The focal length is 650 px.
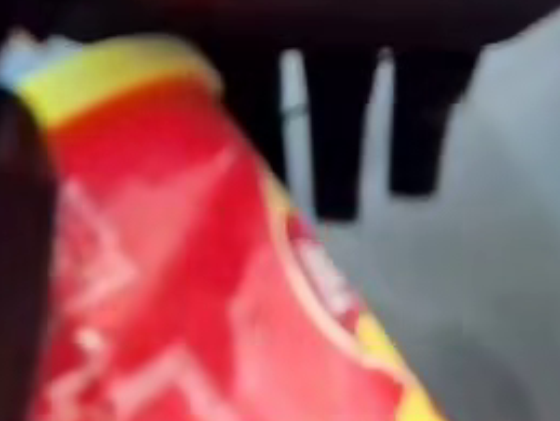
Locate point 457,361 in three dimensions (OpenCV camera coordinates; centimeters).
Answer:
(7.3, 6.2, 26.5)

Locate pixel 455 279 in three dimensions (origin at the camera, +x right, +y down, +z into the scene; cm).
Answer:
(7.4, 2.9, 27.1)

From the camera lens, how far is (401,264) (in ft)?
0.889

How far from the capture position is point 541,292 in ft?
0.887

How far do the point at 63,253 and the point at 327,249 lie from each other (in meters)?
0.192

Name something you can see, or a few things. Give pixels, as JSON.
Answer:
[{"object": "red chip can", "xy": [280, 411]}]

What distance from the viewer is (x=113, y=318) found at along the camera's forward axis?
3.36 inches

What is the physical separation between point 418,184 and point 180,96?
66 mm

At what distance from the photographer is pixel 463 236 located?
0.274 m

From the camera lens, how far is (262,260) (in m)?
0.086

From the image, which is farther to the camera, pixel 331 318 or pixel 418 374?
pixel 418 374

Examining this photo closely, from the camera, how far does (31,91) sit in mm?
82

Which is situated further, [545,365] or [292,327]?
[545,365]

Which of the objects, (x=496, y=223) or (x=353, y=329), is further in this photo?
(x=496, y=223)

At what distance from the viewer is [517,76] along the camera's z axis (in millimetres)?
287

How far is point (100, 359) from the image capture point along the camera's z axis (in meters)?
0.086

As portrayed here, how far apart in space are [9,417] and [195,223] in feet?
0.107

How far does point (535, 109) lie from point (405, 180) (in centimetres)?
17.6
